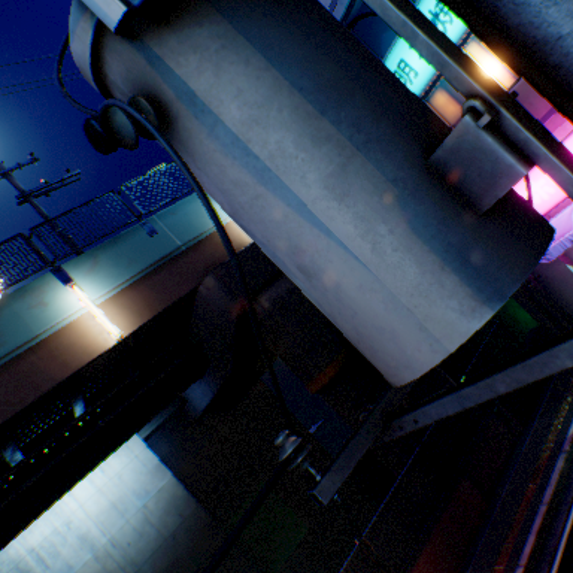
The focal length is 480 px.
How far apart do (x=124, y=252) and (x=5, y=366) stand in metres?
3.79

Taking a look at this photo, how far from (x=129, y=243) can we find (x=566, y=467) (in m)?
12.5

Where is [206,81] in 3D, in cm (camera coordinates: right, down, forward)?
(-24, -63, 144)

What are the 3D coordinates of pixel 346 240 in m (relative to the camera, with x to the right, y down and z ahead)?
(0.18, -0.14, 1.38)

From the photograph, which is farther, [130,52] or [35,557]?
[35,557]

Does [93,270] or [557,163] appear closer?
[557,163]

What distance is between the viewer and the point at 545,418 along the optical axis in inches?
487

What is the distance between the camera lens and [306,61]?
1387 millimetres

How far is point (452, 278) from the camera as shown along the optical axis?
4.26ft

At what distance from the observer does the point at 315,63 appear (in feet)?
4.56

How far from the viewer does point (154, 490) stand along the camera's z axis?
20179 millimetres

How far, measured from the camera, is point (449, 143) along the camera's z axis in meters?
1.25

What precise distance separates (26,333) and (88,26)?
12468 millimetres

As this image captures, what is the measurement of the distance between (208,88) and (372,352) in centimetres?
97

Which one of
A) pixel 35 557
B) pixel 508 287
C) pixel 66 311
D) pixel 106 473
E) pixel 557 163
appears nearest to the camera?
pixel 557 163

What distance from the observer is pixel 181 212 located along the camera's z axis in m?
15.2

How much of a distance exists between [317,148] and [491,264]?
606mm

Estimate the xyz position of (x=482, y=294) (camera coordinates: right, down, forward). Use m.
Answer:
(0.55, 0.02, 1.28)

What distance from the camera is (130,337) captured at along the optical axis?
14242 mm

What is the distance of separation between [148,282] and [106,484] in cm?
971

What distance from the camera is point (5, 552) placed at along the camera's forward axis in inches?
722

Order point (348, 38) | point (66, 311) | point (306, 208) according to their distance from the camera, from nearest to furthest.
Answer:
1. point (306, 208)
2. point (348, 38)
3. point (66, 311)

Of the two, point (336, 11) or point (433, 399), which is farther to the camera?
point (336, 11)
